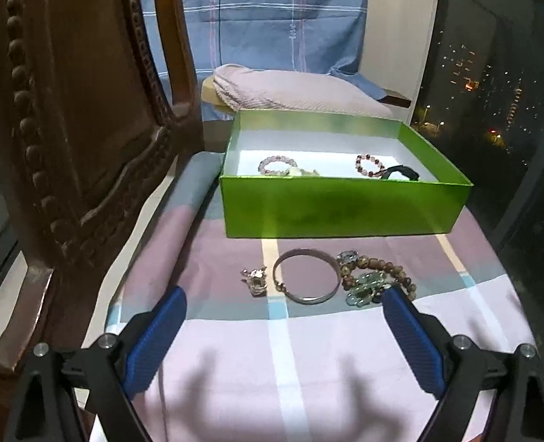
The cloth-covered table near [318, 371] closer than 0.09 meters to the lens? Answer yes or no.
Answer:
No
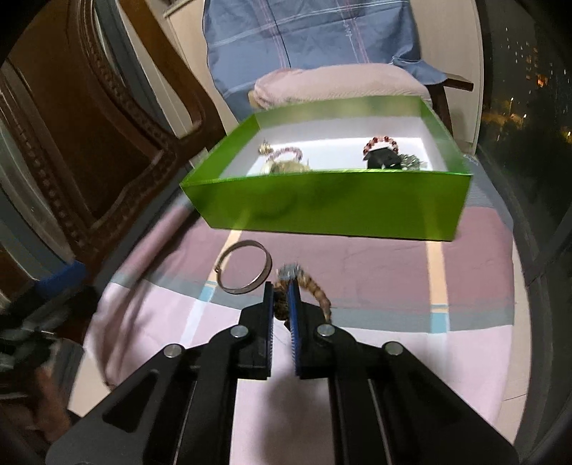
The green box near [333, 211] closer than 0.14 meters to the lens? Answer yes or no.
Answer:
No
